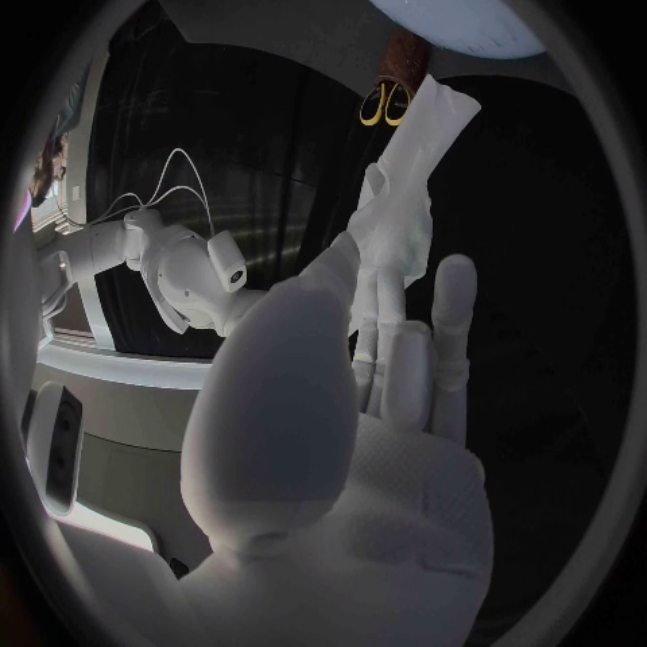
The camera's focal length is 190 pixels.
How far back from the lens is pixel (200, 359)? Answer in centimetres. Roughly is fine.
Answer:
That's 134 cm.
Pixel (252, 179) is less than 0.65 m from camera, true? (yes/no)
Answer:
No.
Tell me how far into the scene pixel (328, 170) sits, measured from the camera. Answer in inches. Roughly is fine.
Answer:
The camera is 37 in from pixel (328, 170).
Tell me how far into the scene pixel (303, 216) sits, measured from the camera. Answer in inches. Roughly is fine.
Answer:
Depth: 42 in.
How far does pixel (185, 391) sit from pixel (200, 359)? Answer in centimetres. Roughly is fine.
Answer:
roughly 27 cm
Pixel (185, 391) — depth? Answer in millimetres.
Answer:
1135 mm from the camera.
